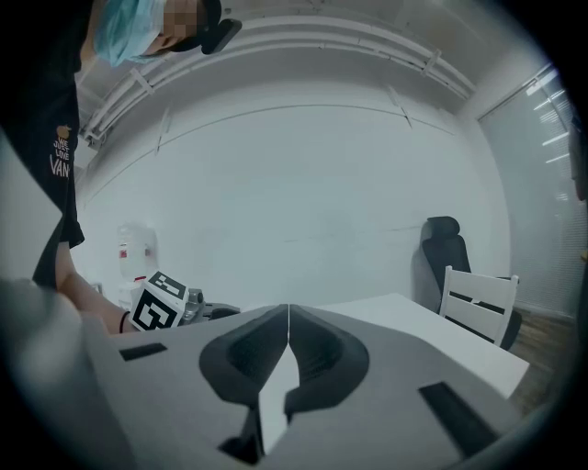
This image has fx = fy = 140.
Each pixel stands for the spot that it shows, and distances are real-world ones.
What's the distance between the spot at [325, 215] and the spot at [177, 200]?
Answer: 112 centimeters
What distance is there between the spot at [395, 128] and the spot at [186, 132]?
Answer: 189 centimeters
How far is the spot at [296, 251] to the spot at [193, 230]?
Answer: 75 centimeters
Can you tell how far the spot at [177, 200] is from the camera?
Answer: 89 centimeters
is the spot at [278, 117] closer than 55 centimeters to the camera
Answer: no
